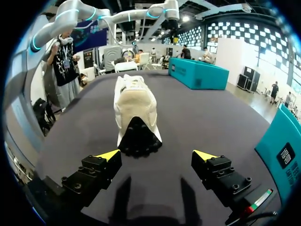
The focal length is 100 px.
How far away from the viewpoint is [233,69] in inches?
146.32

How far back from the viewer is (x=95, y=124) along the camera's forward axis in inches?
9.76

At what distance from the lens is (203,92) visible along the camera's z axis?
0.455 metres

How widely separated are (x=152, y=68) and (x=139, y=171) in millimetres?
4683

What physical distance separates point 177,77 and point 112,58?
2981 millimetres

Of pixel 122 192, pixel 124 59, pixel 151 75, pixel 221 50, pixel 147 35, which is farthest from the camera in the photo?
pixel 147 35

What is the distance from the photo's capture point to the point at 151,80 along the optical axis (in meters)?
0.591

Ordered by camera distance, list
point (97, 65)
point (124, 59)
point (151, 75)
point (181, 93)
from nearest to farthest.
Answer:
point (181, 93), point (151, 75), point (124, 59), point (97, 65)

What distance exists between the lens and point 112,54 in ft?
8.210

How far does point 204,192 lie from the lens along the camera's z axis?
11.6cm

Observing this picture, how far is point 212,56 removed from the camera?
476.8 cm

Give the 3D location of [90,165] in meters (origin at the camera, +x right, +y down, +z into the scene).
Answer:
(-0.058, 0.043, 0.063)

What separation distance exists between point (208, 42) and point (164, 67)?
360.6 cm

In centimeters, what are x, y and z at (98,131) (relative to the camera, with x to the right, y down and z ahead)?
(-15.1, 4.1, 22.5)

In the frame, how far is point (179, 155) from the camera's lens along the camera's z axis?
183mm

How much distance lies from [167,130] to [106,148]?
149 mm

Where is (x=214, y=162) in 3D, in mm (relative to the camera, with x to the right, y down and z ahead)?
(44, 36, 60)

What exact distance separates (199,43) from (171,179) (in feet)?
22.891

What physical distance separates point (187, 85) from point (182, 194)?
0.508 m

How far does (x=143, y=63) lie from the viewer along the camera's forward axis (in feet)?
8.986

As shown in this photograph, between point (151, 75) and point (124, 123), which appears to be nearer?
point (124, 123)

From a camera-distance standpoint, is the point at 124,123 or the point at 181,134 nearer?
the point at 124,123
